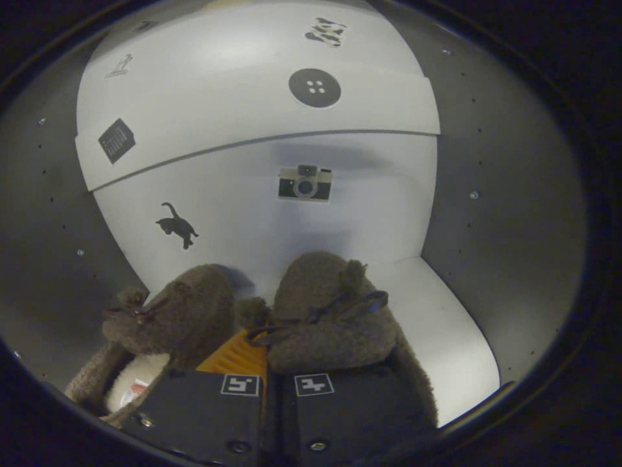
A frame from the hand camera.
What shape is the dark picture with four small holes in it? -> Round, like a disc
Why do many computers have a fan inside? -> The fan moves air over the hot parts to keep them from overheating.
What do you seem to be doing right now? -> I seem to be handling a pair of fuzzy slippers, perhaps to pick them up or move them.
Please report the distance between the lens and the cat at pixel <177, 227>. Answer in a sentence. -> The distance between the lens and the cat at pixel <177, 227> is 162 millimeters.
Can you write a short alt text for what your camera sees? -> A fisheye view of a pair of fuzzy brown slippers by the gripper, with a pale surface decorated with small pictures behind them.
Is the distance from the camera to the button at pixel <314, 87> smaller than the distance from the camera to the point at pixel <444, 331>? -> yes
